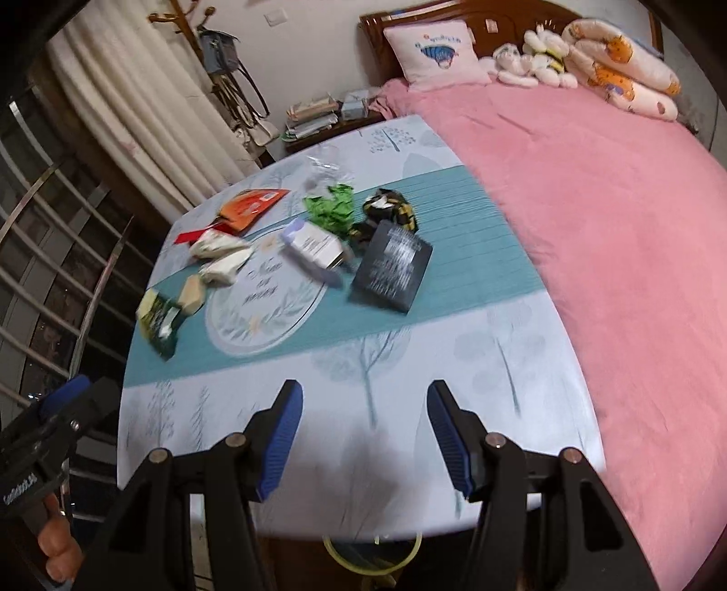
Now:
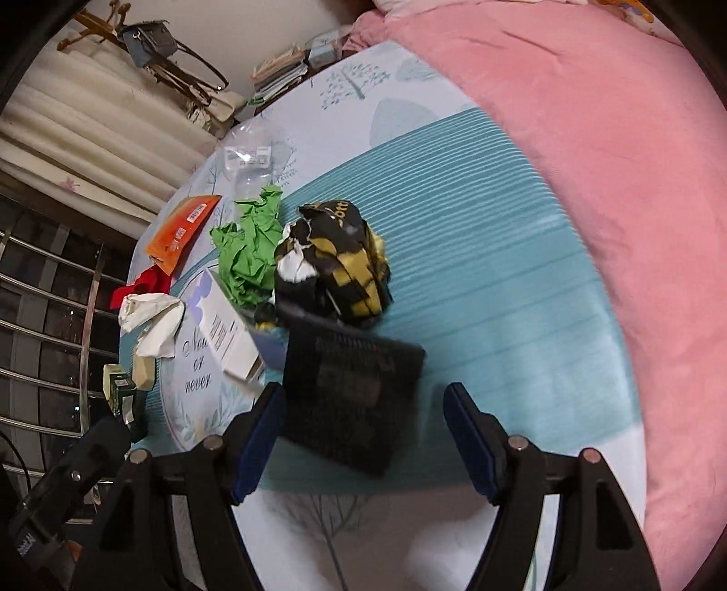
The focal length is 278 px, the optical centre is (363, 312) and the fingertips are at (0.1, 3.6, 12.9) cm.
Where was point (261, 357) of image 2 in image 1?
[344, 252]
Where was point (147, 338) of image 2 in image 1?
[218, 264]
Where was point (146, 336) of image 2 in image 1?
[217, 262]
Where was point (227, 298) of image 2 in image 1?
[320, 228]
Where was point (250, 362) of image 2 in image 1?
[335, 255]
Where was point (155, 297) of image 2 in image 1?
[233, 237]
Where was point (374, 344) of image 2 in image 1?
[413, 237]
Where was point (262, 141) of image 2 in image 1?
[333, 160]
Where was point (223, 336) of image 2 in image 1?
[316, 245]
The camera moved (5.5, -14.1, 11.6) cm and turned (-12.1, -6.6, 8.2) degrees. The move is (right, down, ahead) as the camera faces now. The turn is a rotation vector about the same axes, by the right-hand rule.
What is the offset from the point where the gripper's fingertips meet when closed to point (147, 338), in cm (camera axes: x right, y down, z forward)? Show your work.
Same point in image 1: (218, 264)
Lens distortion: too large to triangulate
Depth ~ 22.4 cm
Right of the camera ~ -22.5 cm
Down from the camera ~ 2.7 cm
From the fingertips = (right, down, depth) - fingertips = (-22.5, 2.7, 22.4) - (0.1, 3.6, 12.9) = (-22.6, -0.9, 9.5) cm
If I closed now, would that point be between the fingertips? no
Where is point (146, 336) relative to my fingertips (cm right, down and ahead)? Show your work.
Same point in image 1: (217, 262)
Lens distortion: too large to triangulate
Depth ~ 22.6 cm
Right of the camera ~ -22.8 cm
Down from the camera ~ 2.5 cm
From the fingertips = (right, down, depth) - fingertips = (-22.8, 2.5, 22.6) - (0.1, 3.6, 12.9) = (-22.9, -1.1, 9.7) cm
If I closed now, would that point be between the fingertips? no
